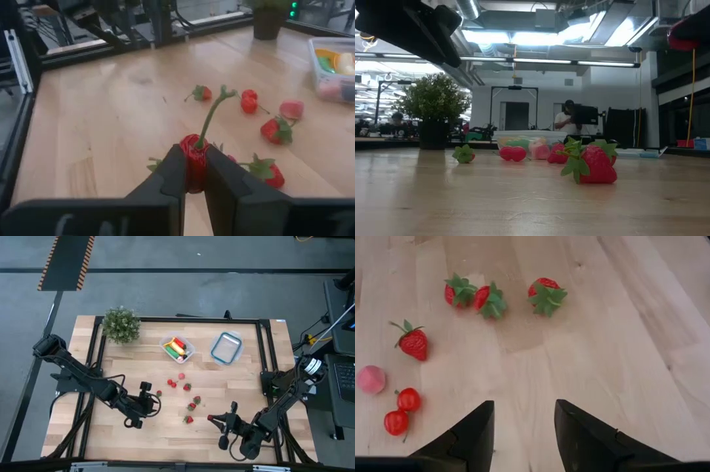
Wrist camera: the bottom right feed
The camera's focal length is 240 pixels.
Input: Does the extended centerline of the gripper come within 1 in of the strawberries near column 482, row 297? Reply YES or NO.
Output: NO.
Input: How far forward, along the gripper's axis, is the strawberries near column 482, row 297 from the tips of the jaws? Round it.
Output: Around 7 in.
